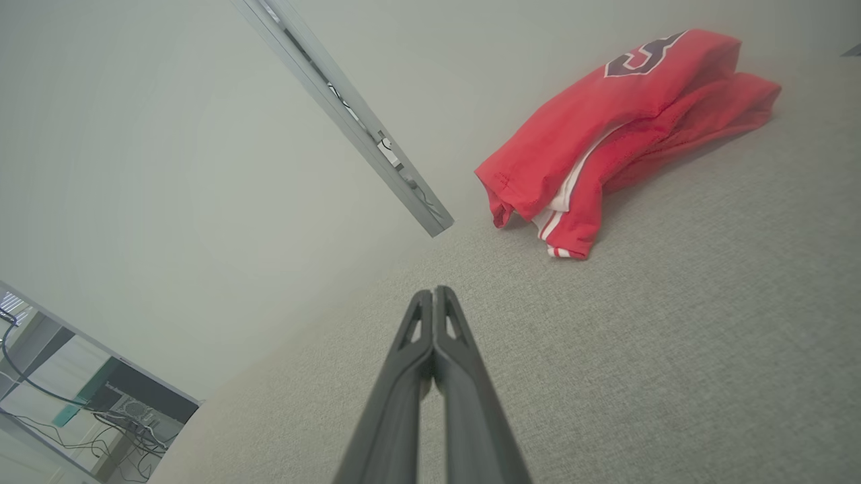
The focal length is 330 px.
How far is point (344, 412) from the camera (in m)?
0.296
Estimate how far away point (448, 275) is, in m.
0.352
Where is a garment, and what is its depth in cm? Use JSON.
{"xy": [662, 101], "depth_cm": 24.8}
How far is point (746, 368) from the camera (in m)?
0.144
